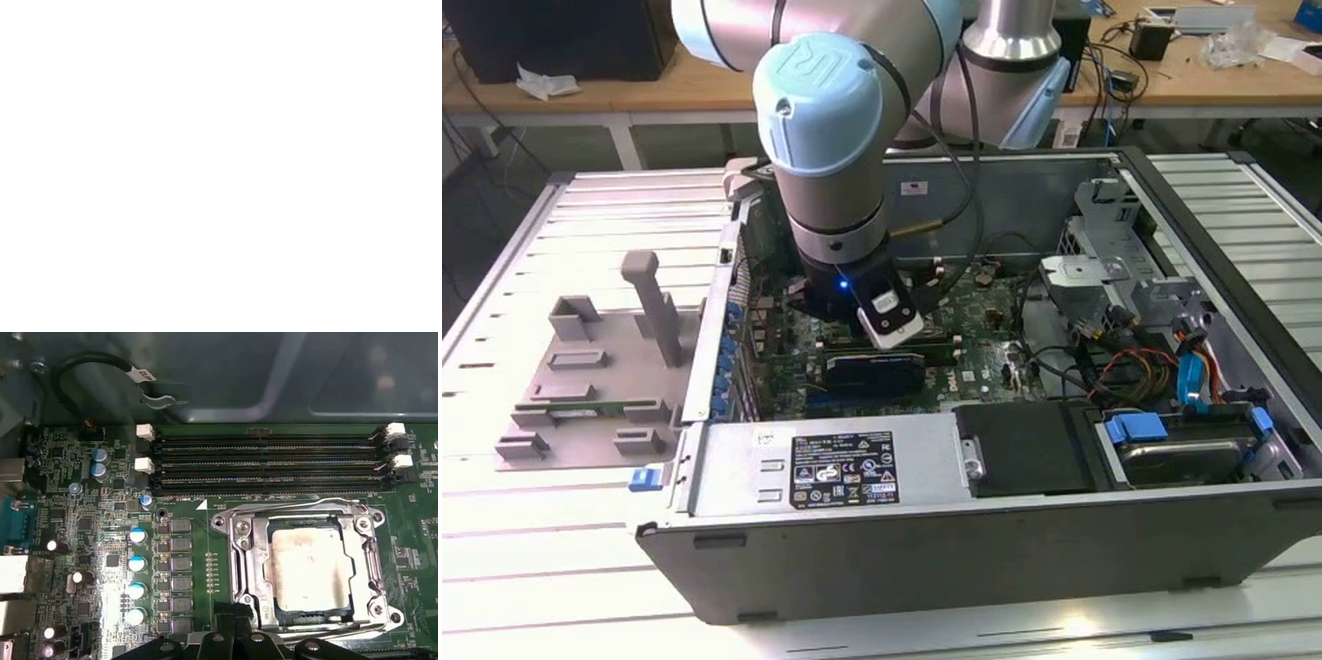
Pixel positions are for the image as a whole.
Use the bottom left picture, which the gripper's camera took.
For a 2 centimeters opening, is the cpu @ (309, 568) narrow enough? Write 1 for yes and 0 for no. 0
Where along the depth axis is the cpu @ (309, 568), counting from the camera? The cpu @ (309, 568) sits about 17.0 centimeters away.
